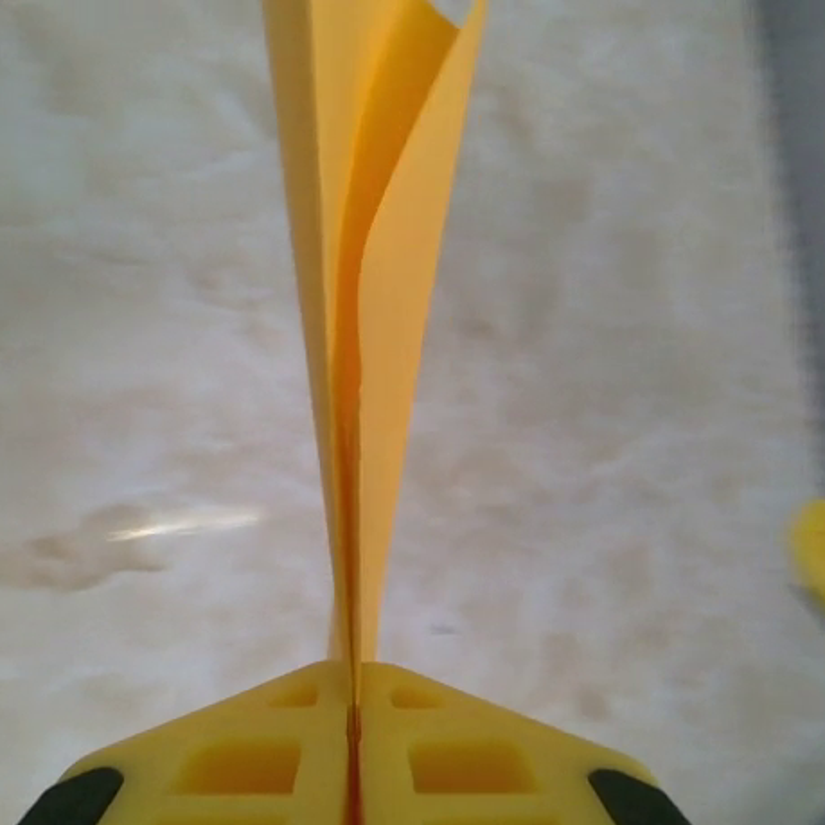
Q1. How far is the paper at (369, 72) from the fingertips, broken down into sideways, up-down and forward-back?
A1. 0.0 inches right, 2.9 inches up, 0.7 inches forward

